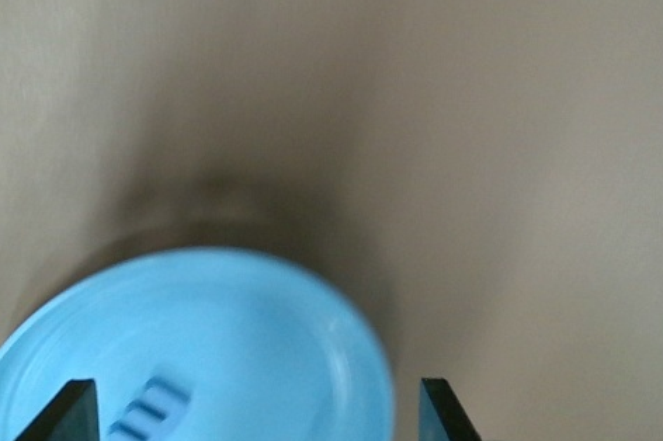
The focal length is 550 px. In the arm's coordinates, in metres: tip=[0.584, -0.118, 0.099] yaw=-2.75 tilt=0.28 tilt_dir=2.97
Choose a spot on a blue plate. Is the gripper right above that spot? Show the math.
Blue plate: pixel (263, 305)
Where the gripper would land: (226, 278)
Error right in the image ≈ 0.017 m
Error up in the image ≈ -0.019 m
Image right, in the arm's axes = (cos(yaw), sin(yaw)) = (cos(-2.75), sin(-2.75)) = (-0.924, -0.382)
Image up, in the arm's axes = (-sin(yaw), cos(yaw)) = (0.382, -0.924)
Move = error right × image right + error up × image up = 0.017 × (-0.924, -0.382) + (-0.019) × (0.382, -0.924) = (-0.023, 0.011) m
Goal = tip + move = (0.584, -0.118) + (-0.023, 0.011) = (0.561, -0.107) m
Length of the move = √((-0.023)² + 0.011²) = 0.025 m
Lined up (within 0.02 m)? 0.025 ≥ 0.02, so no
